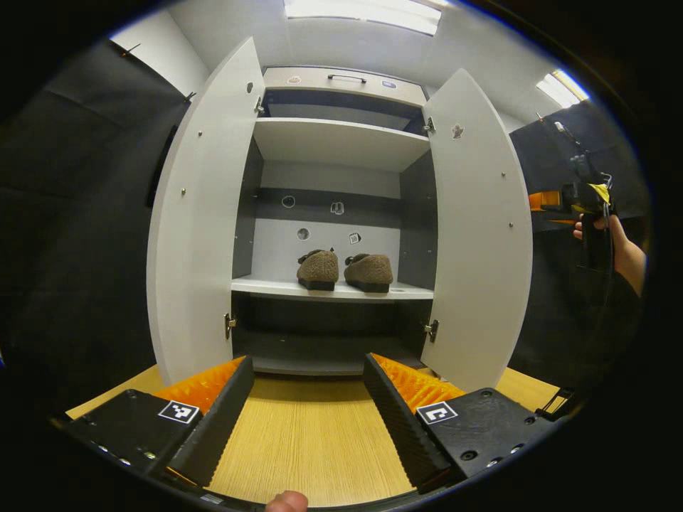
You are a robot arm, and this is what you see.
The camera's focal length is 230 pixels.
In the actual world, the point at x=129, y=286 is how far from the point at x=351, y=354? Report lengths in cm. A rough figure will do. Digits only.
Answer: 83
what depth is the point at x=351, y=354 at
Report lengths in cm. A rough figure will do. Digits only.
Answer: 53
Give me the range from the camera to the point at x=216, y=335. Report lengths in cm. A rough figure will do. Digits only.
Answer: 33
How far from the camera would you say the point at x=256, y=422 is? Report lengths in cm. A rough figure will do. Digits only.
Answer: 32
